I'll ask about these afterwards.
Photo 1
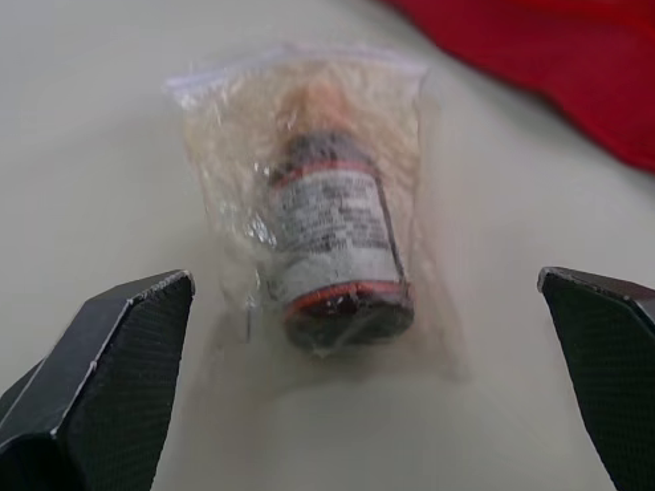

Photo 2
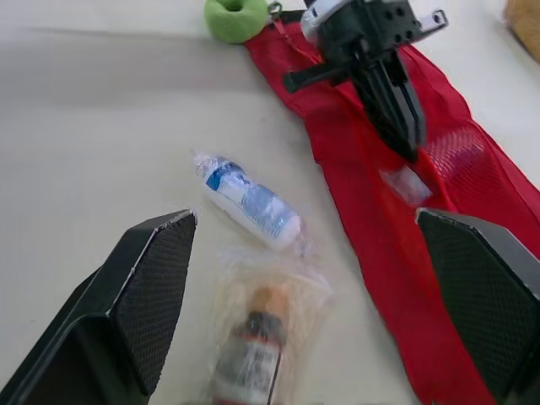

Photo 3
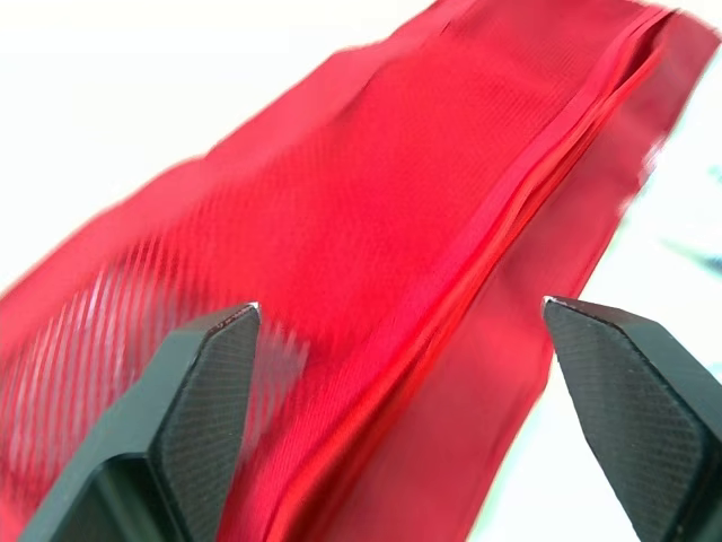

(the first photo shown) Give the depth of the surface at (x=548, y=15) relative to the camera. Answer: Looking through the camera, the surface at (x=548, y=15) is about 15.9 cm away.
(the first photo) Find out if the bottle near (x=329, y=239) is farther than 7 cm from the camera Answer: yep
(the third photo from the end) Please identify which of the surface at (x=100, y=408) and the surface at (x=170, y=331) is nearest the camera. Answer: Depth-wise, of the surface at (x=100, y=408) and the surface at (x=170, y=331), the nearer is the surface at (x=100, y=408).
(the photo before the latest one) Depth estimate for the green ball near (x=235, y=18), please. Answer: Seen from the camera, the green ball near (x=235, y=18) lies at a depth of 28.3 cm.
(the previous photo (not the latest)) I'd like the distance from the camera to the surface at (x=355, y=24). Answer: Measured from the camera, the surface at (x=355, y=24) is 20.8 cm away.
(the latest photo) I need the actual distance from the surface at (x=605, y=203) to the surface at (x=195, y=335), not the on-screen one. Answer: From the surface at (x=605, y=203) to the surface at (x=195, y=335) it is 17.5 cm.
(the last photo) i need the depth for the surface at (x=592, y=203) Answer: The distance between the lens and the surface at (x=592, y=203) is 18.3 cm.
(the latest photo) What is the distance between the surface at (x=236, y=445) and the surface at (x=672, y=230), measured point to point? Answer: Straight-line distance, the surface at (x=236, y=445) to the surface at (x=672, y=230): 19.5 cm.
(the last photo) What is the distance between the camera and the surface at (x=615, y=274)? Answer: The depth of the surface at (x=615, y=274) is 17.2 cm.
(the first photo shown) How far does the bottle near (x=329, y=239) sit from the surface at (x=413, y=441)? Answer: distance from the surface at (x=413, y=441) to the bottle near (x=329, y=239) is roughly 4.3 cm
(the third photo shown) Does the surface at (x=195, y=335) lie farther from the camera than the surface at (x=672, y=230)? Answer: nope
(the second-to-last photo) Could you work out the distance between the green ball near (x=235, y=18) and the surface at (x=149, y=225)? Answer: The green ball near (x=235, y=18) and the surface at (x=149, y=225) are 26.2 cm apart.
